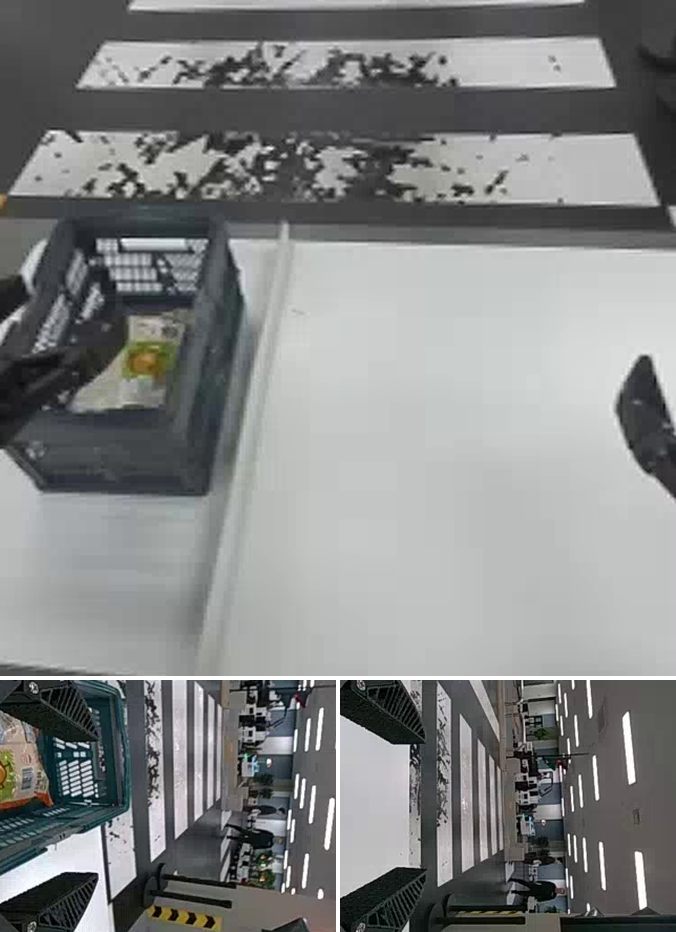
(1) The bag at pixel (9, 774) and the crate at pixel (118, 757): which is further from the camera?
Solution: crate
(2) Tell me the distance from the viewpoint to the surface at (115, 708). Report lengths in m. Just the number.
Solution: 0.40
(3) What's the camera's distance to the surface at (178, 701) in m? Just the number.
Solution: 3.16
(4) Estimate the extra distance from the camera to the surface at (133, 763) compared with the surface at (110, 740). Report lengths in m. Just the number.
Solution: 1.82
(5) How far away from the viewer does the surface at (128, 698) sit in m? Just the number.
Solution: 2.10
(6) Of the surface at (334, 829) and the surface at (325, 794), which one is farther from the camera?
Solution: surface at (325, 794)
